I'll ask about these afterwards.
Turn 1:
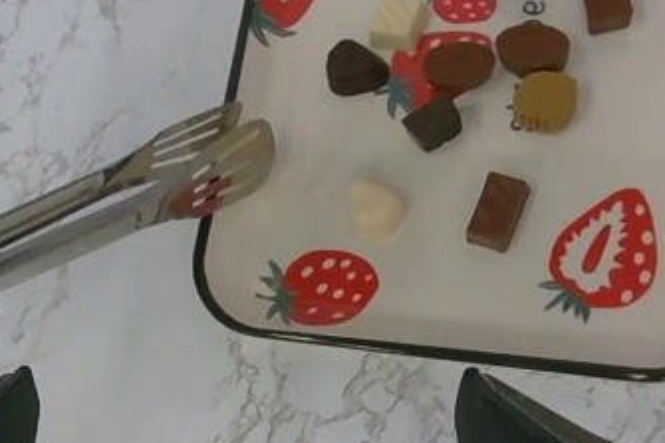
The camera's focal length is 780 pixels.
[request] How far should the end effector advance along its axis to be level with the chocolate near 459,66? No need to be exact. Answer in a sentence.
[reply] Depth-wise, along the approach, the chocolate near 459,66 lies in front of the fingers by 26 cm.
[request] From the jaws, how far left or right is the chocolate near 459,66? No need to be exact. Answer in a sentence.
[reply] Measured left/right from the fingertips, the chocolate near 459,66 sits 11 cm right.
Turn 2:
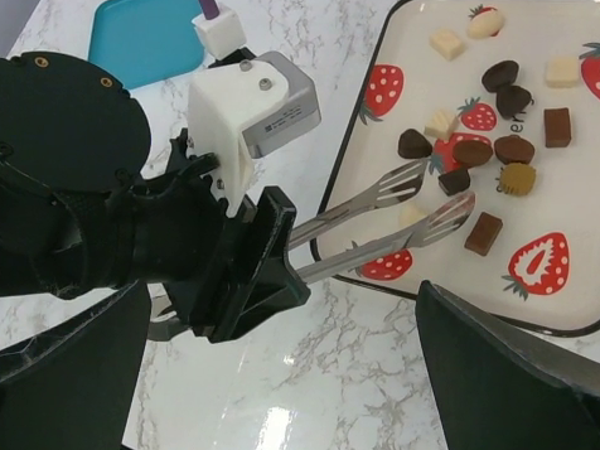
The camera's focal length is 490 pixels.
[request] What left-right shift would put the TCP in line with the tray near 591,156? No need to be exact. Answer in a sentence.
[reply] The horizontal offset in the image from the tool tip to the tray near 591,156 is 28 cm right.
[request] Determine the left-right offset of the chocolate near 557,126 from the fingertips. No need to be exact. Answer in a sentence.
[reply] The side-to-side move that centers the gripper on the chocolate near 557,126 is 25 cm right.
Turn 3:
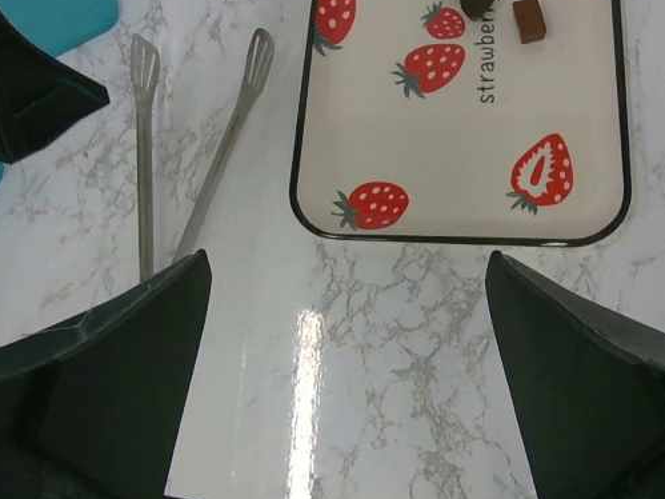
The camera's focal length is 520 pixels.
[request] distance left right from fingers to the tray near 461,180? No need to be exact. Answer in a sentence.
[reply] Compared with the fingertips, the tray near 461,180 sits off to the side by 9 cm right.
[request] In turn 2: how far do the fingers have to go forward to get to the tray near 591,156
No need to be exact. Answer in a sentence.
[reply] For the fingertips to be even with the tray near 591,156, the arm must advance 25 cm.
